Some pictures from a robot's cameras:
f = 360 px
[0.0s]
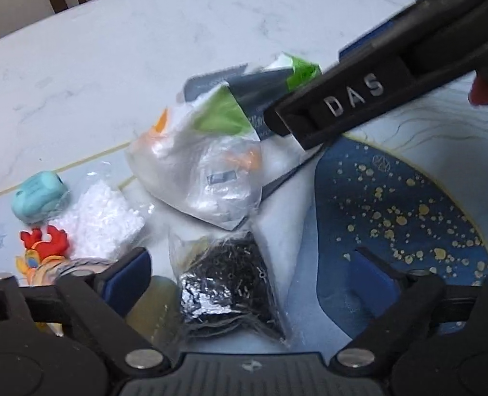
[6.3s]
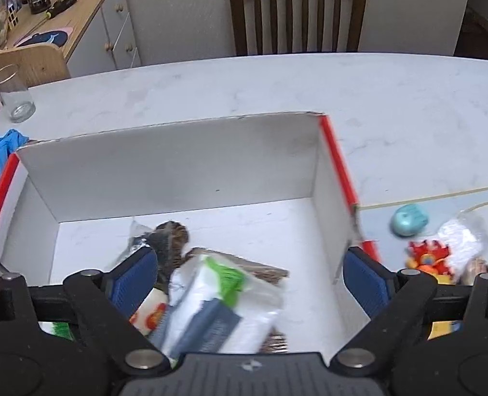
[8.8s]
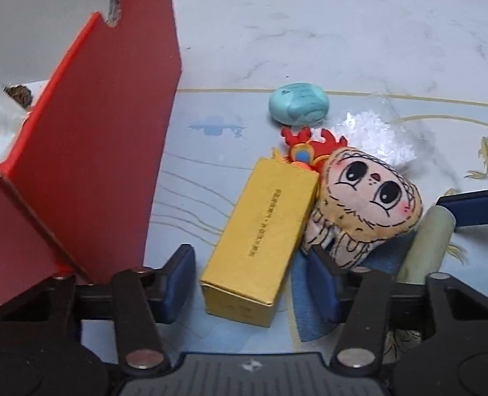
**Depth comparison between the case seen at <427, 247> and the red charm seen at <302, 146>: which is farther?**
Between the case seen at <427, 247> and the red charm seen at <302, 146>, the greater distance from the camera belongs to the red charm.

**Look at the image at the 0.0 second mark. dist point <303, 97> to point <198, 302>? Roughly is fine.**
Between point <303, 97> and point <198, 302>, the distance is 10 cm.

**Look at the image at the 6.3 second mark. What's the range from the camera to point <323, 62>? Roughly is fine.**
Point <323, 62> is at a depth of 53 cm.

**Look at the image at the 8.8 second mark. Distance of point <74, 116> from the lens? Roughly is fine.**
Point <74, 116> lies at roughly 11 cm from the camera.

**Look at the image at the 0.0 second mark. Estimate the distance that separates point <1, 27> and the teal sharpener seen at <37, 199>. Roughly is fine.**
The actual distance between point <1, 27> and the teal sharpener seen at <37, 199> is close to 107 cm.

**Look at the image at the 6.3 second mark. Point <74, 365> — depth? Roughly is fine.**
The depth of point <74, 365> is 6 cm.

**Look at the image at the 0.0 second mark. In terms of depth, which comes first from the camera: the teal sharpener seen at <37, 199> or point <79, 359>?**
Out of the teal sharpener seen at <37, 199> and point <79, 359>, closest to the camera is point <79, 359>.

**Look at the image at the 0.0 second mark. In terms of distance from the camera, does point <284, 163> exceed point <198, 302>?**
yes

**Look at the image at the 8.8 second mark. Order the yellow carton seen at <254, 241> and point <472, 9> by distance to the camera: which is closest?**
Looking at the yellow carton seen at <254, 241> and point <472, 9>, the camera sits closer to the yellow carton seen at <254, 241>.

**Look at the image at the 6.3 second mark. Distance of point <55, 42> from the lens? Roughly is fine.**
The camera depth at point <55, 42> is 58 cm.

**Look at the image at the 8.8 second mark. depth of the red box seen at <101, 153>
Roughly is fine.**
The camera is separated from the red box seen at <101, 153> by 13 cm.

